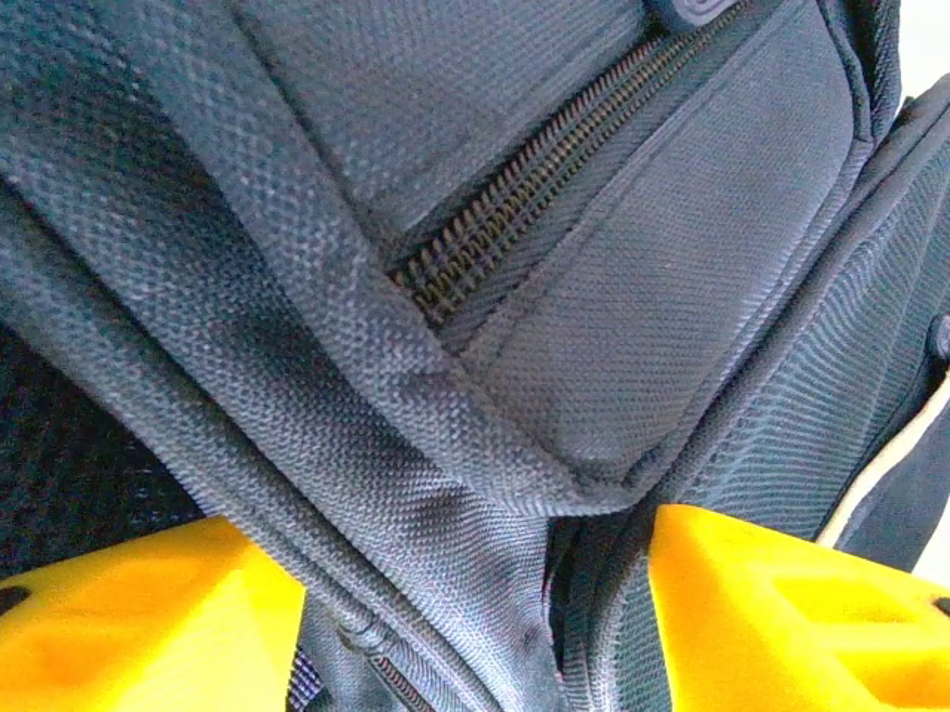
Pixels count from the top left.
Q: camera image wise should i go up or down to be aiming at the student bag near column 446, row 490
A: up
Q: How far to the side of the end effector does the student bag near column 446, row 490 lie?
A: 0.4 cm to the left
